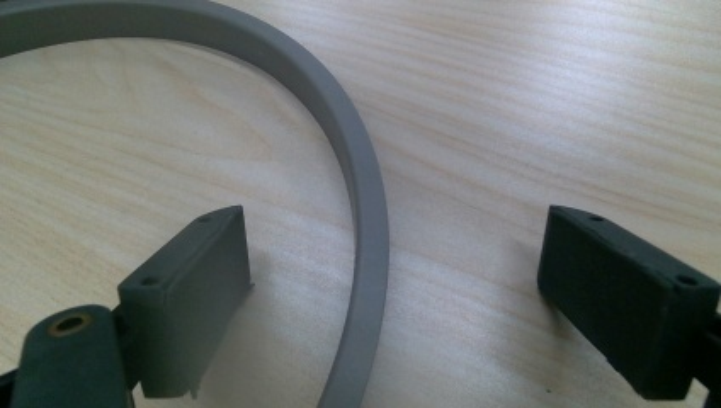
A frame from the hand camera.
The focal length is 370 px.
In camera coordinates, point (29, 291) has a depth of 0.101 m.
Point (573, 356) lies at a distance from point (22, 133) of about 0.186 m.
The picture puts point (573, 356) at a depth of 0.092 m.
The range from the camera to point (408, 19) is 0.156 m.
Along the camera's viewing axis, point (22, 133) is 0.129 m out.
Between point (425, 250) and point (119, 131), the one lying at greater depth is point (119, 131).
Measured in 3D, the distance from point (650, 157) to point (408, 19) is 0.104 m.
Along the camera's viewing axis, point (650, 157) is 0.120 m out.
